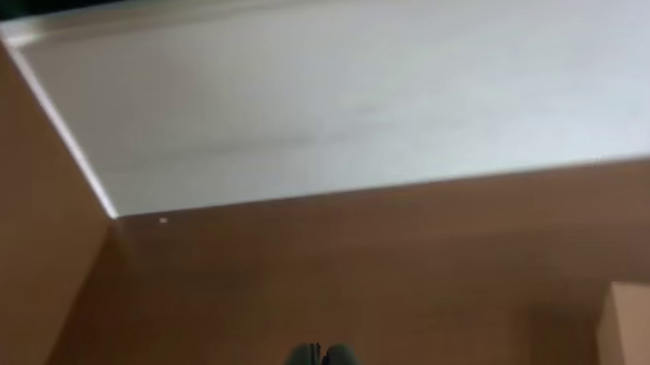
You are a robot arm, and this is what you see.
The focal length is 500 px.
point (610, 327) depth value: 578 millimetres
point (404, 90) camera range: 820 millimetres
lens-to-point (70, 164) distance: 890 millimetres
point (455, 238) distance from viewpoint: 812 millimetres
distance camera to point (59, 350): 762 millimetres
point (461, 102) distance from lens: 833 millimetres
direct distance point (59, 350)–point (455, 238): 639 millimetres
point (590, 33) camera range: 755 millimetres
